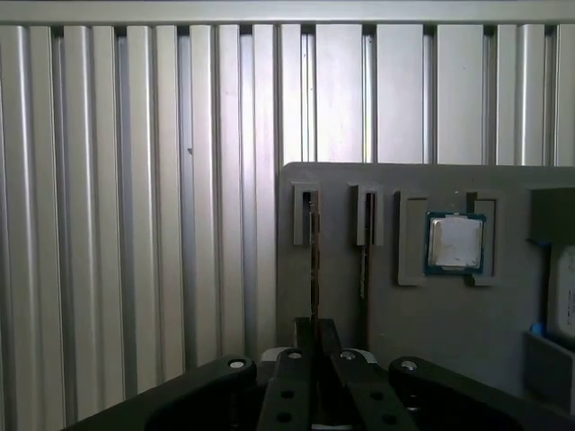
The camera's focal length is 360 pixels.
1. Give me the depth of the spot at pixel (32, 50).
A: 220 millimetres
B: 403 millimetres
C: 120 millimetres
D: 739 millimetres
A
2. How much distance separates the camera from the spot at pixel (537, 103)?
A: 417 millimetres
B: 1432 millimetres
C: 773 millimetres
D: 225 millimetres
D
3. Depth of the processor chip at (455, 243) from the viewer?
A: 82 millimetres
B: 331 millimetres
C: 131 millimetres
D: 208 millimetres
D
4. How much distance separates the camera from the grey holder tray at (422, 341)?
A: 124 millimetres
B: 69 millimetres
C: 222 millimetres
D: 38 millimetres
C
5. Checking: how far is the spot at pixel (68, 164) from my camera right now?
A: 223 millimetres
B: 401 millimetres
A
6. How far does the camera sit from the spot at pixel (453, 155)?
A: 469 millimetres
B: 225 millimetres
B
